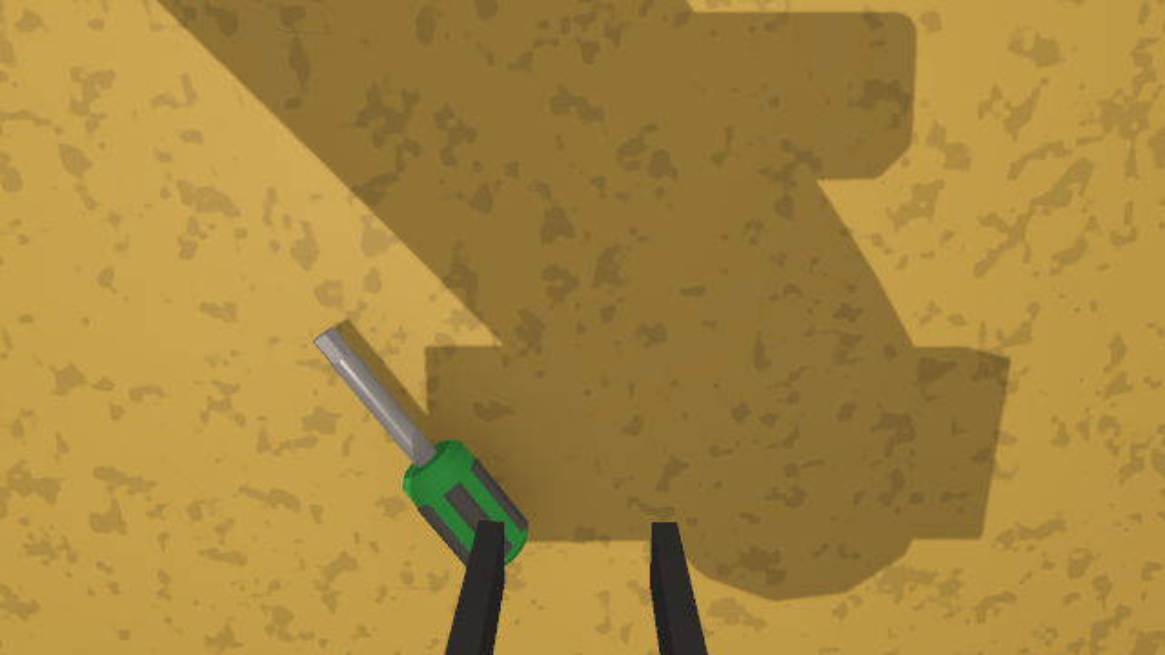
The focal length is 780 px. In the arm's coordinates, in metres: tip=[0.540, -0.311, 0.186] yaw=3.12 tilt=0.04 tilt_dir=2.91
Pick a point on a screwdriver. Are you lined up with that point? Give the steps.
Screwdriver: pixel (435, 470)
Spot straight below the gripper: (567, 372)
Error right in the image ~ -0.044 m
Error up in the image ~ -0.026 m
Image right, in the arm's axes = (cos(yaw), sin(yaw)) = (cos(3.12), sin(3.12)) = (-1.000, 0.022)
Image up, in the arm's axes = (-sin(yaw), cos(yaw)) = (-0.022, -1.000)
Move = error right * image right + error up * image up = -0.044 * (-1.000, 0.022) + (-0.026) * (-0.022, -1.000) = (0.045, 0.025) m
Goal = tip + move = (0.540, -0.311) + (0.045, 0.025) = (0.585, -0.286) m
Length of the move = sqrt(0.045**2 + 0.025**2) = 0.051 m
Lined up (within 0.02 m)? 0.051 >= 0.02, so no
